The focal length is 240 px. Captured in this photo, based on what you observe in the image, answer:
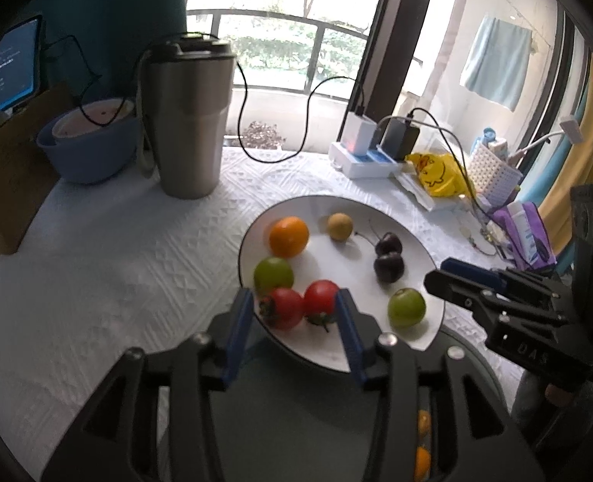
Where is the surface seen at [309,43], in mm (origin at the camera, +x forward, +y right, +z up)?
(1295, 104, 1461)

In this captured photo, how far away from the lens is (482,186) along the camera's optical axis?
13.63 inches

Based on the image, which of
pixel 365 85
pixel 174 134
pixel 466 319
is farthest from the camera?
pixel 365 85

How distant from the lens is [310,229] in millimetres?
228

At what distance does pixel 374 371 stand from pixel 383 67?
0.446 meters

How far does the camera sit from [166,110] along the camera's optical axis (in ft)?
0.514

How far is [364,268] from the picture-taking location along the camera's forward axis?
0.694ft

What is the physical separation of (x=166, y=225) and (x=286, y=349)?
0.165m

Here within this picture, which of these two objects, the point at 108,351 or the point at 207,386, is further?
the point at 108,351

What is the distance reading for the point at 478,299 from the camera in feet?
0.355

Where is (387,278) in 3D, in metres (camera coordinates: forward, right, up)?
(0.193, 0.079, -0.033)

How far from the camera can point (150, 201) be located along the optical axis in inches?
8.63

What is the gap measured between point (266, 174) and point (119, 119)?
0.200 meters

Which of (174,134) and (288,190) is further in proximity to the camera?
(288,190)

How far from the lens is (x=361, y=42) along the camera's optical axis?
50.78 inches

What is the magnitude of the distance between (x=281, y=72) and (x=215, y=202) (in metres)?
1.729

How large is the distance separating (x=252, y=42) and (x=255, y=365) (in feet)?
6.152

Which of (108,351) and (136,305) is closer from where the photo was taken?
(108,351)

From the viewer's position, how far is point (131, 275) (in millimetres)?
159

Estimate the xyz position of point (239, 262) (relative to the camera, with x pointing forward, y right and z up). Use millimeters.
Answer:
(160, -39, -15)

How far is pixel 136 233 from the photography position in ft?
0.617

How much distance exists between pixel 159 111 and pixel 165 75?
0.115ft

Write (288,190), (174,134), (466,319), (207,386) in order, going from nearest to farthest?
(207,386) < (174,134) < (466,319) < (288,190)
